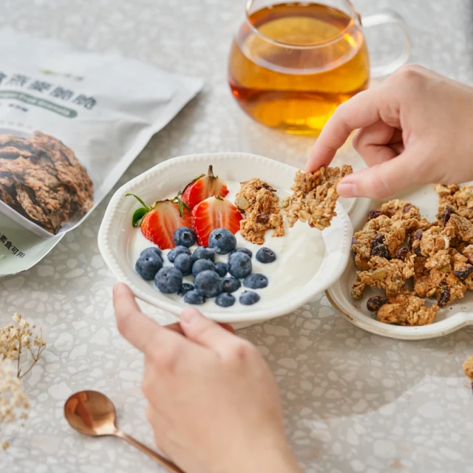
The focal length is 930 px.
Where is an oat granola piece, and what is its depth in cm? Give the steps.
Location: (314, 196)
Endpoints: (290, 226), (345, 164)
Size in the image = √((345 - 290)² + (226 - 164)²) = 83 px
True size ≈ 5.3 cm
Depth = focal length × true size / size in the image = 930 × 5.3 / 83 = 59.4 cm
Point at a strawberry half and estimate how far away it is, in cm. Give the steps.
Location: (162, 220)
Endpoints: (131, 223), (191, 216)
Size in the image = √((191 - 131)² + (223 - 216)²) = 60 px
True size ≈ 3.9 cm
Depth = focal length × true size / size in the image = 930 × 3.9 / 60 = 60.5 cm
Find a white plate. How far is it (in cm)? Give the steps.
Location: (227, 171)
Endpoints: (105, 213), (349, 255)
Size in the image = √((349 - 105)² + (255 - 213)²) = 248 px
True size ≈ 16.2 cm
Depth = focal length × true size / size in the image = 930 × 16.2 / 248 = 60.8 cm
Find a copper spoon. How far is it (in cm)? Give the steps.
Location: (103, 422)
Endpoints: (69, 398), (182, 472)
Size in the image = √((182 - 69)² + (472 - 398)²) = 135 px
True size ≈ 8.3 cm
Depth = focal length × true size / size in the image = 930 × 8.3 / 135 = 57.2 cm
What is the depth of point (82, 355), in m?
0.606
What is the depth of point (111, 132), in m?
0.732
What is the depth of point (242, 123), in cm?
77.0
